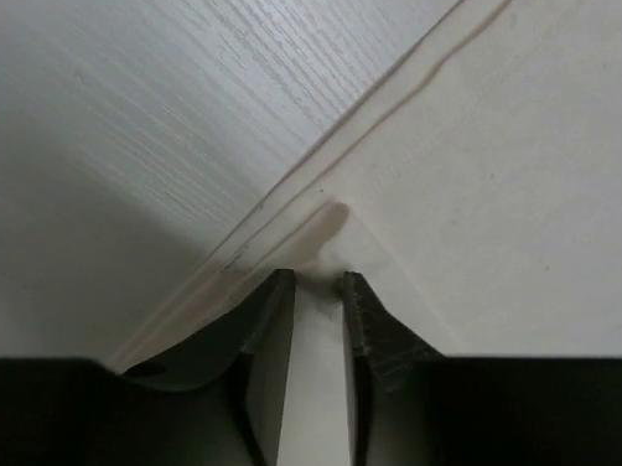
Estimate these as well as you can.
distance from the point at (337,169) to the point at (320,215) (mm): 16
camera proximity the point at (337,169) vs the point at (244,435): point at (244,435)
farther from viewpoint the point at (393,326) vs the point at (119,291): point at (119,291)
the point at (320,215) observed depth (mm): 156
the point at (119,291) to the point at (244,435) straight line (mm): 69
